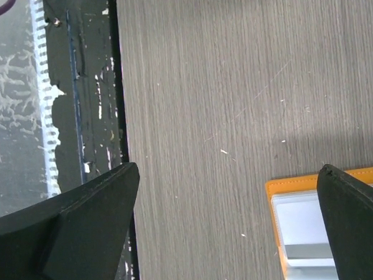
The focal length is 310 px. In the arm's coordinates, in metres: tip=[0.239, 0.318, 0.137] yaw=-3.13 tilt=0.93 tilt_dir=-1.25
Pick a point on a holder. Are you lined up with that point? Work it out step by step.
Holder: pixel (290, 185)
Going straight down, the gripper lands at: (283, 153)
Offset right in the image ~ 0.007 m
Offset up in the image ~ -0.027 m
Image right, in the arm's axes = (cos(yaw), sin(yaw)) = (cos(-3.13), sin(-3.13)) = (-1.000, -0.012)
Image up, in the arm's axes = (-sin(yaw), cos(yaw)) = (0.012, -1.000)
Move = offset right * image right + offset up * image up = 0.007 * (-1.000, -0.012) + (-0.027) * (0.012, -1.000) = (-0.007, 0.027) m
Target = tip + move = (0.239, 0.318) + (-0.007, 0.027) = (0.232, 0.345) m
Distance to move = sqrt((-0.007)**2 + 0.027**2) = 0.028 m
Lined up (within 0.02 m)? 0.028 >= 0.02, so no
